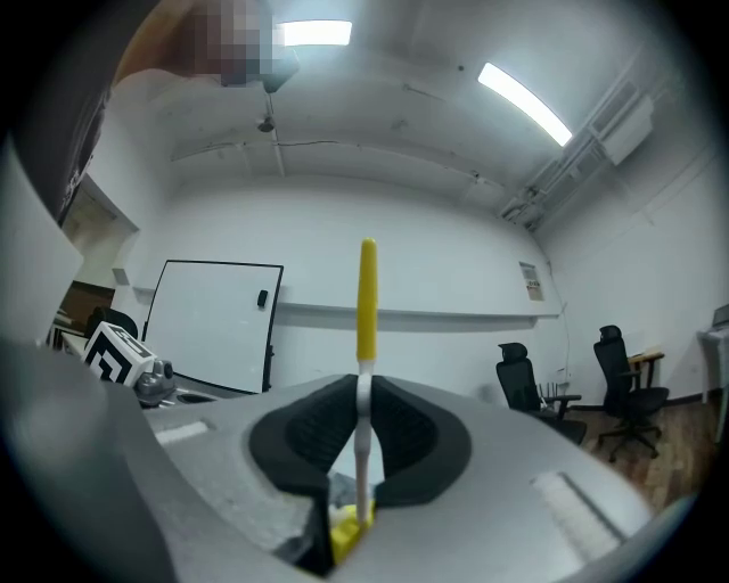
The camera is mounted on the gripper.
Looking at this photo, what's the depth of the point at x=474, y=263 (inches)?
About 70.2 in.
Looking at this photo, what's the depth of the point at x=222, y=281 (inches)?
About 43.6 in.
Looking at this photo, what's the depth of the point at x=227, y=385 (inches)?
About 34.5 in.
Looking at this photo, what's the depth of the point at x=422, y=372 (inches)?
About 56.0 in.
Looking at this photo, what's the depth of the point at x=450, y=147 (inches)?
About 65.6 in.
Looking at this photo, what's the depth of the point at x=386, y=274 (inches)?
About 60.3 in.
